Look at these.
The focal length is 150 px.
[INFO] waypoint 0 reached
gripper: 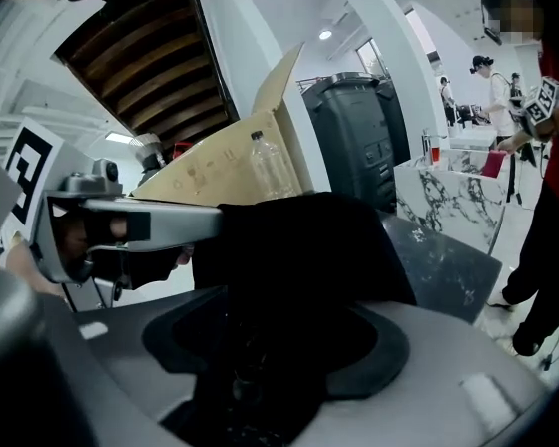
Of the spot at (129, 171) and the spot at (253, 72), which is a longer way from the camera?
The spot at (129, 171).
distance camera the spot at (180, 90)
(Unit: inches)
44.6 in.
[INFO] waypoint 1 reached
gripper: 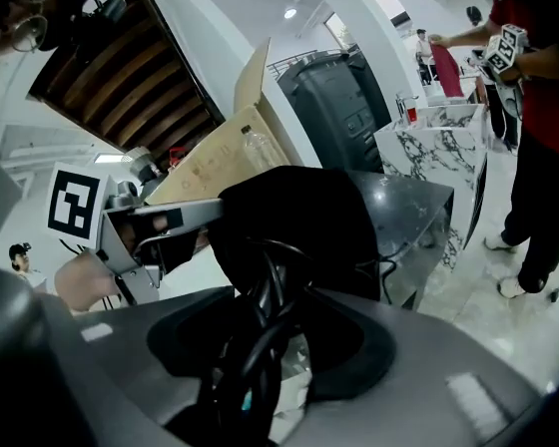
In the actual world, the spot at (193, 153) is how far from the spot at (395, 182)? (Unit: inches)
21.0 in.
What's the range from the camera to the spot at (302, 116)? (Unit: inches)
31.8 in.
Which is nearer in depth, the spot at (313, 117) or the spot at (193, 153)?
The spot at (193, 153).
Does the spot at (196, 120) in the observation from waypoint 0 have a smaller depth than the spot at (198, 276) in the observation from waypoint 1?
No.
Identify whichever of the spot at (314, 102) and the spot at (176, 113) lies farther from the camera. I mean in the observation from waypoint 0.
The spot at (176, 113).
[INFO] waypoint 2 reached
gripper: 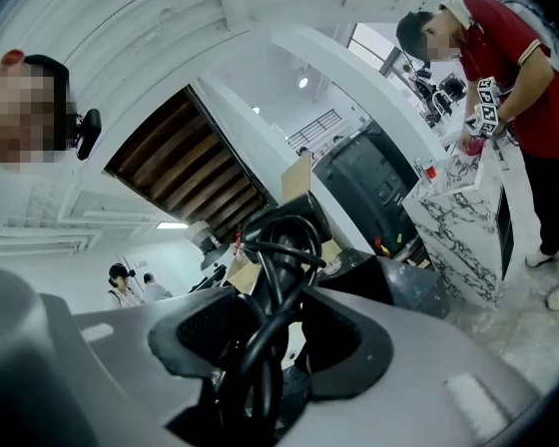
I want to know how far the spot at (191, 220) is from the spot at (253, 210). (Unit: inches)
42.9 in.
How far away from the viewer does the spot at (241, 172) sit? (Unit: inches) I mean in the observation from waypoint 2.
82.5 in.
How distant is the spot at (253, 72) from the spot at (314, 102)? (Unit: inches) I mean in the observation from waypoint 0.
17.3 in.
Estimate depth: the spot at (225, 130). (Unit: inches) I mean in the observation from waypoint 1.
16.0 in.
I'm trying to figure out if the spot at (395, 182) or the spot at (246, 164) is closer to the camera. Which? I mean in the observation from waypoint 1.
The spot at (395, 182).
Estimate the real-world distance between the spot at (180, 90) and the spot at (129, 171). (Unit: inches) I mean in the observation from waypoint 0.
85.5 in.
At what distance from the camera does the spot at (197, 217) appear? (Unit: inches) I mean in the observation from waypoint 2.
87.7 in.
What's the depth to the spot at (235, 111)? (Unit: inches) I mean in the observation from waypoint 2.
38.2 in.
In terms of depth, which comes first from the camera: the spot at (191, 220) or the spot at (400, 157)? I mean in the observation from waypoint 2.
The spot at (400, 157).
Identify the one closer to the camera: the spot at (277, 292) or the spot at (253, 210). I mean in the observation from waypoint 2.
The spot at (277, 292).
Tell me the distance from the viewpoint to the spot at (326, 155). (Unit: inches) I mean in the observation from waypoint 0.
33.7 in.
